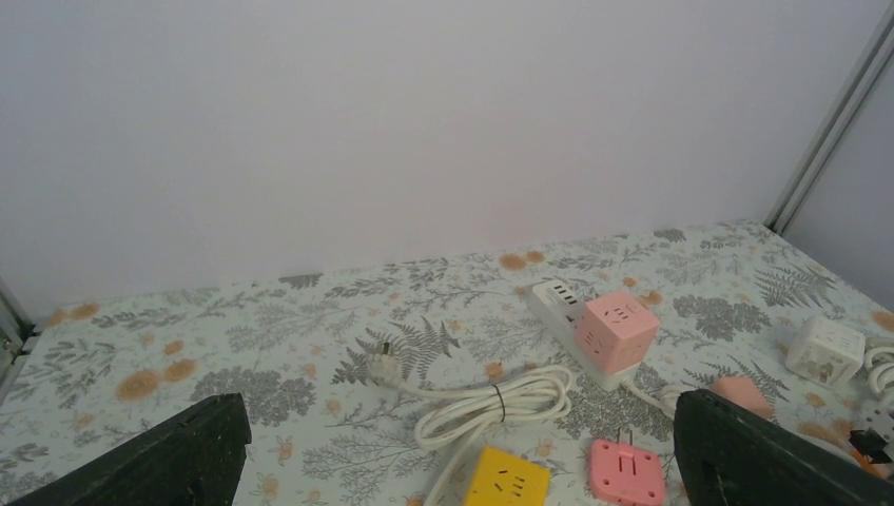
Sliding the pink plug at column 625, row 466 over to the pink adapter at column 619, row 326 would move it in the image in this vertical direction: up.
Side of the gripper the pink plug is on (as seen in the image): right
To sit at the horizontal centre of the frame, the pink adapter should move left.
